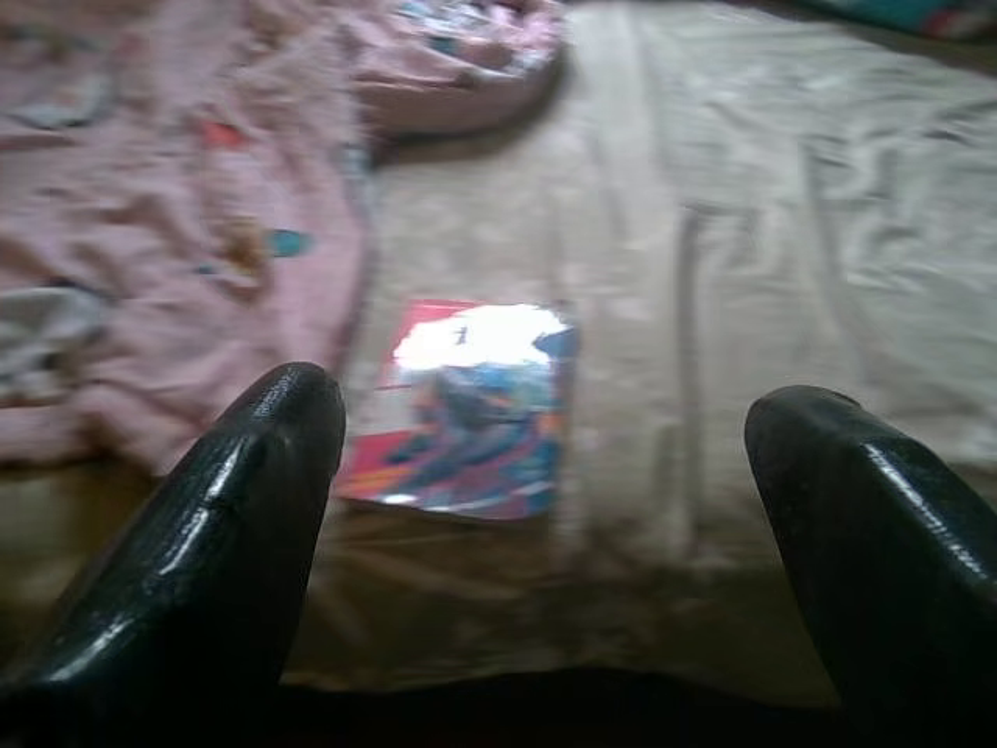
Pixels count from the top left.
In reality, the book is 148 millimeters wide.
